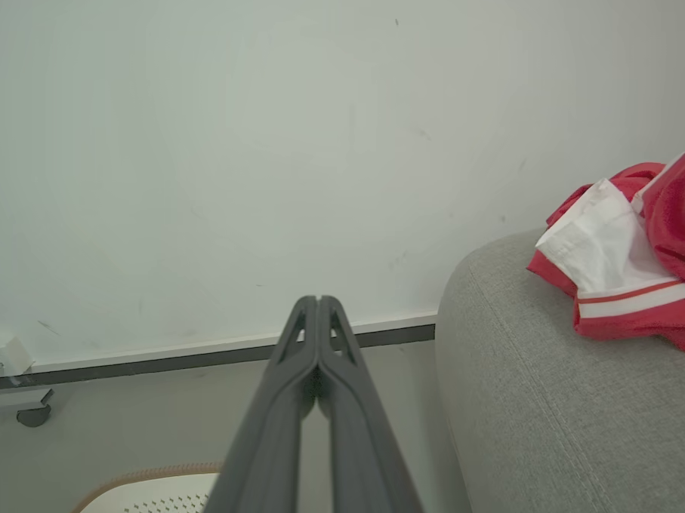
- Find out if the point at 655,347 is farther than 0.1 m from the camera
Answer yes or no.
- Yes
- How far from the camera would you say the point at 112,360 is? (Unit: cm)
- 85.5 cm
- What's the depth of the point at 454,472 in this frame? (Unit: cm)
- 54.2 cm
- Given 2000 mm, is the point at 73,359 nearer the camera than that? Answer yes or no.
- Yes
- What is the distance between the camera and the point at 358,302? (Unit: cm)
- 78.0 cm
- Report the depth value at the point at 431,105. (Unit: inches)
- 23.9 in
